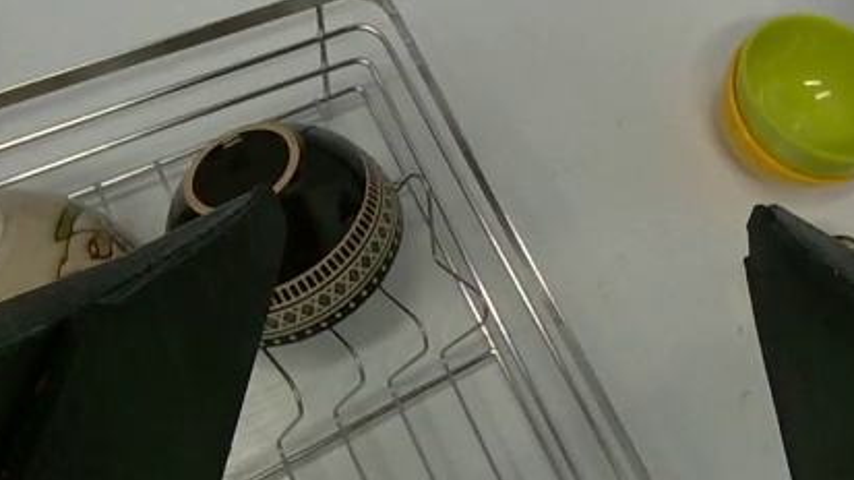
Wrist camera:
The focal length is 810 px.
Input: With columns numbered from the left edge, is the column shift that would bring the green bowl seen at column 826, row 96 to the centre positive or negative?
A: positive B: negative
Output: B
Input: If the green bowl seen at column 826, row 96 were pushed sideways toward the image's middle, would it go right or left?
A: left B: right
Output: A
